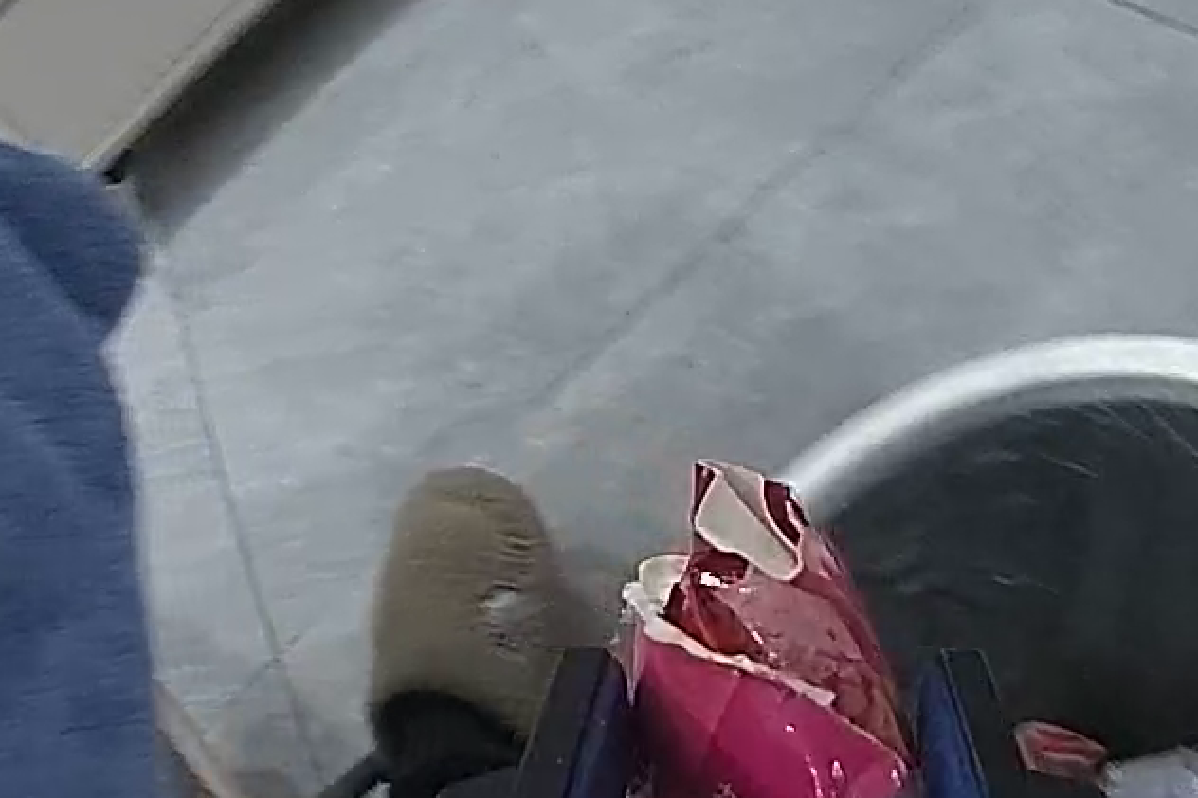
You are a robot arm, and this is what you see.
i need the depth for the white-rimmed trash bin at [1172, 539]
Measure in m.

0.361 meters

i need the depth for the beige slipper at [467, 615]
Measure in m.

0.625 meters

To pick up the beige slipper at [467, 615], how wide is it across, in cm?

11.5 centimeters

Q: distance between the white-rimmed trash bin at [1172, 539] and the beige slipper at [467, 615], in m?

0.406 meters

